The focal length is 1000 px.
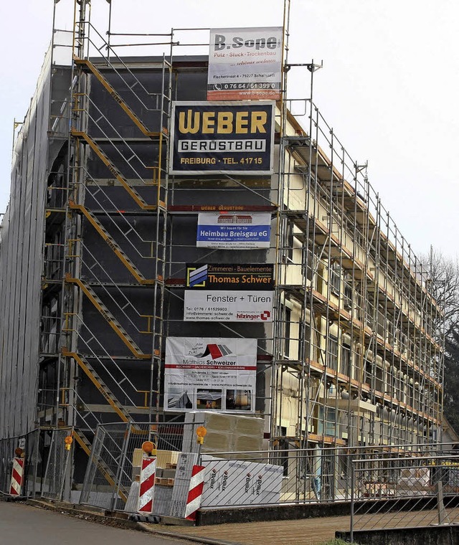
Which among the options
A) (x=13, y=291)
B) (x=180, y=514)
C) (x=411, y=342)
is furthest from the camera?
(x=411, y=342)

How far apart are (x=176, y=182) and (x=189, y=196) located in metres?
0.59

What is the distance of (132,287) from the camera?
29.2 m

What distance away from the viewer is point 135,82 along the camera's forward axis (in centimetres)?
3045

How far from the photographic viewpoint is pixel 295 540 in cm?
1480

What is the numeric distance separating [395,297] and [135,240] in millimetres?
20575

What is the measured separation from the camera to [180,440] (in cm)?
2344

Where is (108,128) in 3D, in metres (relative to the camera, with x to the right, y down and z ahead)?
(-3.66, -4.38, 30.28)

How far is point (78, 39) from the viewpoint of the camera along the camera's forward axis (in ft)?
101

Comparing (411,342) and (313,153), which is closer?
(313,153)

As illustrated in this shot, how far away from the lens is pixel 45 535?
1465cm

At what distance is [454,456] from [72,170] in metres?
17.8

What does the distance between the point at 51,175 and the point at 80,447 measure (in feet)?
30.3

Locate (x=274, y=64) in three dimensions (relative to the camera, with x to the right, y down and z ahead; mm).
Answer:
(1320, -6112, 29438)

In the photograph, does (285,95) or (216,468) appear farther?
(285,95)

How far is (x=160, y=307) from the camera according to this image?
2875 centimetres

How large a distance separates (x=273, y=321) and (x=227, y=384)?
7.08ft

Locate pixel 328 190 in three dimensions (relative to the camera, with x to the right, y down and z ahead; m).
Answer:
(3.45, -2.87, 35.00)

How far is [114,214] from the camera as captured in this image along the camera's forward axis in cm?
2947

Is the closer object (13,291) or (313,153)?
(313,153)

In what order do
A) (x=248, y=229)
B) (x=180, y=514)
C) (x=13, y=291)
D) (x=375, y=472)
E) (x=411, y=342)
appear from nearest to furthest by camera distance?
(x=180, y=514) < (x=375, y=472) < (x=248, y=229) < (x=13, y=291) < (x=411, y=342)

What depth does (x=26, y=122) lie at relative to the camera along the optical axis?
1527 inches

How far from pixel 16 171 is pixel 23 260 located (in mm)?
6715
